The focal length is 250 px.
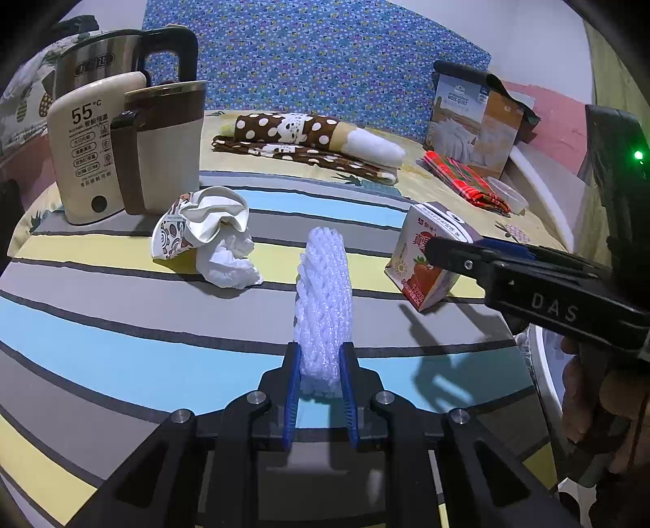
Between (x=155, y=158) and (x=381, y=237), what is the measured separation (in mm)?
237

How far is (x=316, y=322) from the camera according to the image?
128 millimetres

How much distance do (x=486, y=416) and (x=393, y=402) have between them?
11.9 cm

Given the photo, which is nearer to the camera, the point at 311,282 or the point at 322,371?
the point at 322,371

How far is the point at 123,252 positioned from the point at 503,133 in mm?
1400

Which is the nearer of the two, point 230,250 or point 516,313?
point 516,313

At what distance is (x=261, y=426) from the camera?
68 millimetres

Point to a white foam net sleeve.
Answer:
[322,305]

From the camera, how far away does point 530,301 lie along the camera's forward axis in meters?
0.070

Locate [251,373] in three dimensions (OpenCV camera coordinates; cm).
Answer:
(-4.0, 5.0, 13.0)

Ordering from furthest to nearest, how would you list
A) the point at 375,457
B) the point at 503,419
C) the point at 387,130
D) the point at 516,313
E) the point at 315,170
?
the point at 387,130 > the point at 315,170 > the point at 503,419 > the point at 375,457 > the point at 516,313

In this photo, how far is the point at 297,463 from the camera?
100mm

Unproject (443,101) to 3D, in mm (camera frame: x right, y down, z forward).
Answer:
(632, -959, 930)

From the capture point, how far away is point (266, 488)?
87mm

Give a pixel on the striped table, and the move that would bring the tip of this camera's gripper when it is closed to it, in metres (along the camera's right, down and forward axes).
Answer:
(121, 365), offset (-0.120, 0.014, -0.022)

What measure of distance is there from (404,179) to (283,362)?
27.46 inches

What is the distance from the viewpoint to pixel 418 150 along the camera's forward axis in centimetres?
106.7

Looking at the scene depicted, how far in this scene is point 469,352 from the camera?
0.168 m

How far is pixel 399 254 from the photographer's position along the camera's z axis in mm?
194
